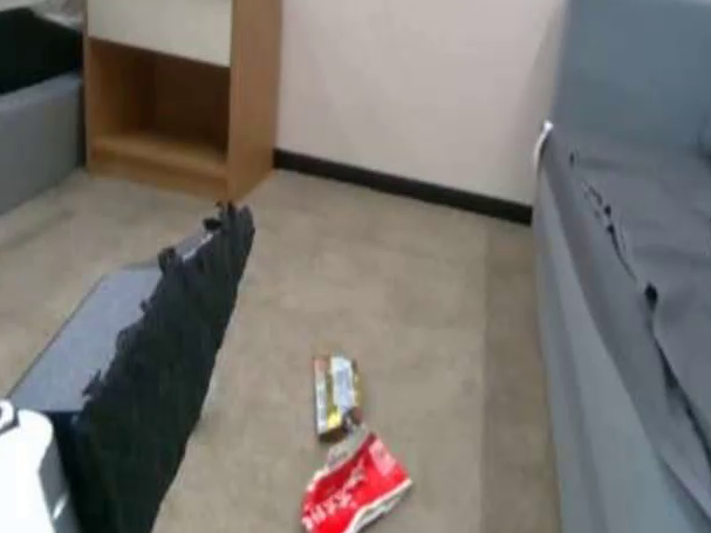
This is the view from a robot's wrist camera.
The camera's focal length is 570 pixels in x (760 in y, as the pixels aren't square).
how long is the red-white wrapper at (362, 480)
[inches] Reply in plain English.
Tip to tip, the red-white wrapper at (362, 480) measures about 5.9 in.
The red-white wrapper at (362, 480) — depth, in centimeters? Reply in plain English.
Seen from the camera, the red-white wrapper at (362, 480) lies at a depth of 78.3 cm.
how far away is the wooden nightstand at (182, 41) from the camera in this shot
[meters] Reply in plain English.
In this image, the depth of the wooden nightstand at (182, 41) is roughly 1.413 m.
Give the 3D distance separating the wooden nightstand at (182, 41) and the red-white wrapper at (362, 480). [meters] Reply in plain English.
The vector from the wooden nightstand at (182, 41) to the red-white wrapper at (362, 480) has a length of 1.026 m.
